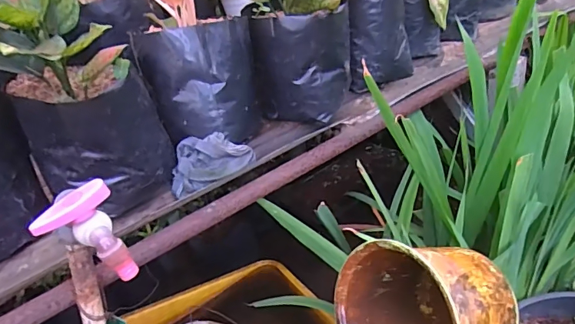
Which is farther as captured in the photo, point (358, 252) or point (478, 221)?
point (478, 221)

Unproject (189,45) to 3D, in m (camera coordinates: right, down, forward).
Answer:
(-0.123, -0.146, 0.564)

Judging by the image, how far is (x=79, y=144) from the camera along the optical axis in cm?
49.7

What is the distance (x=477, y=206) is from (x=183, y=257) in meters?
0.892

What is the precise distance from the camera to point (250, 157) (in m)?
0.601

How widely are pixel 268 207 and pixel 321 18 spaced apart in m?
0.275

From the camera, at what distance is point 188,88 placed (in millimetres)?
578

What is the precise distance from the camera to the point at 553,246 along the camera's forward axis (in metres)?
0.779

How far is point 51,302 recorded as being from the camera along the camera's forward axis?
0.478 meters

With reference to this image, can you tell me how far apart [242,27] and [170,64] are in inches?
4.65

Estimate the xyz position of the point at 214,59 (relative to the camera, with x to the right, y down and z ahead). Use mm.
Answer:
(-94, -132, 580)

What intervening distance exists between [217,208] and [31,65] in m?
0.268

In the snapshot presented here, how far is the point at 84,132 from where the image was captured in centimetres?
49.1

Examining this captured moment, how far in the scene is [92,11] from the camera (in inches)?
29.99

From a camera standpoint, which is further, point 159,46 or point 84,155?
point 159,46

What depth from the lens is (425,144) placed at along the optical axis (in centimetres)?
74.2

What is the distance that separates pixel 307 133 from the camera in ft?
2.238

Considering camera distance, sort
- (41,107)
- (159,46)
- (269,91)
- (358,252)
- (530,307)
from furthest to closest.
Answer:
1. (530,307)
2. (269,91)
3. (159,46)
4. (41,107)
5. (358,252)

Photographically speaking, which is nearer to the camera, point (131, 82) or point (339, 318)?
point (339, 318)

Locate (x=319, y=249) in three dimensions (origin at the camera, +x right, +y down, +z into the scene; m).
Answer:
(0.048, 0.131, 0.660)

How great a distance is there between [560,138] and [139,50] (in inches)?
27.55

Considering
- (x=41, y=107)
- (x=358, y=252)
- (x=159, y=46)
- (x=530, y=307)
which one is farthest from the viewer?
(x=530, y=307)

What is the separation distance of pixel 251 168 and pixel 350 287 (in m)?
0.236
